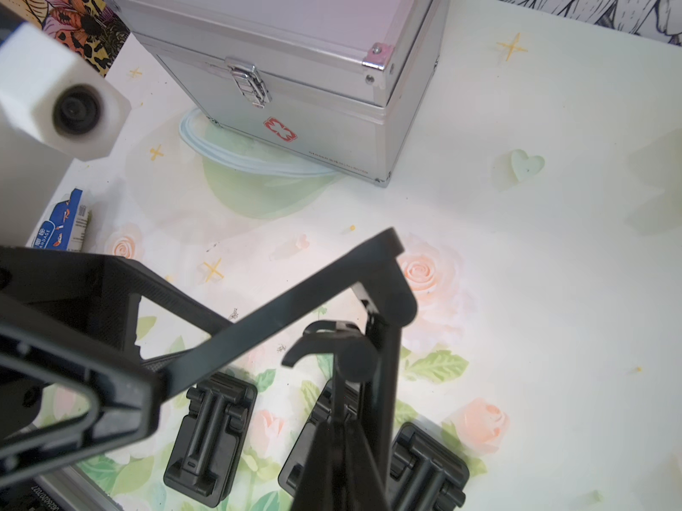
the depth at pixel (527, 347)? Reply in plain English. I'd say 28.3 cm.
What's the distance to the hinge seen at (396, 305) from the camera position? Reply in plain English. The hinge seen at (396, 305) sits about 8.9 cm away.
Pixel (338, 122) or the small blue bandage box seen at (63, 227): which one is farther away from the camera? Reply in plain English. Probably the small blue bandage box seen at (63, 227).
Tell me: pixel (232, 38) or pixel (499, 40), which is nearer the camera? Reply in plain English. Pixel (232, 38), it seems.
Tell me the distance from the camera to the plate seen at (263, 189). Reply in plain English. The depth is 35.4 cm.
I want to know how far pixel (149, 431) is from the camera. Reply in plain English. 7.4 cm.
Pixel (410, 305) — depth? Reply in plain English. Somewhere near 9.0 cm.
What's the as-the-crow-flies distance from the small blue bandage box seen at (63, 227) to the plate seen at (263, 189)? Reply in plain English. It comes to 24.6 cm.
